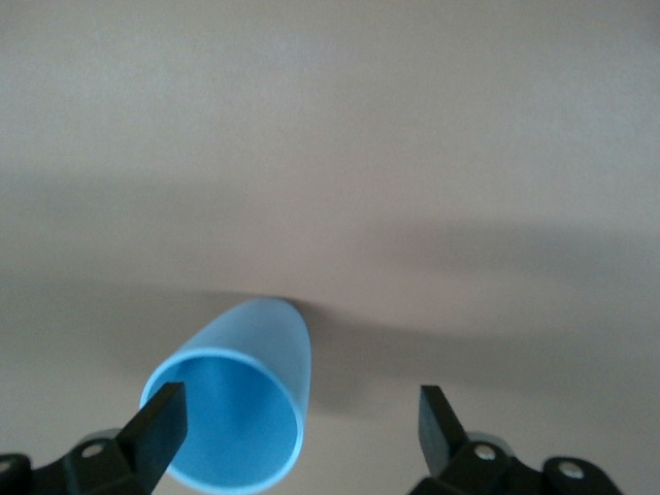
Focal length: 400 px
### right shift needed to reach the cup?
No.

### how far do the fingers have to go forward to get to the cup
~9.5 centimetres.

